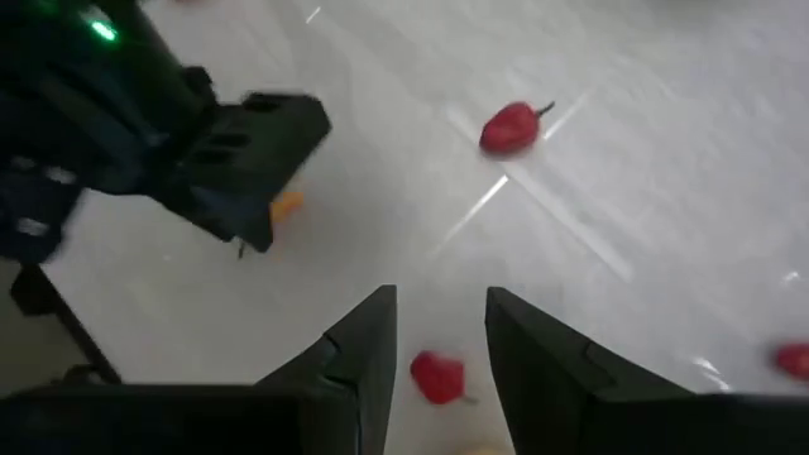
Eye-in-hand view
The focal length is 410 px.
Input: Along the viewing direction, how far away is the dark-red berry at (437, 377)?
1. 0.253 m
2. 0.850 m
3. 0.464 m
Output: 1
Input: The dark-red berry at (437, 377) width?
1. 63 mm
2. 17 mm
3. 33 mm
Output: 3
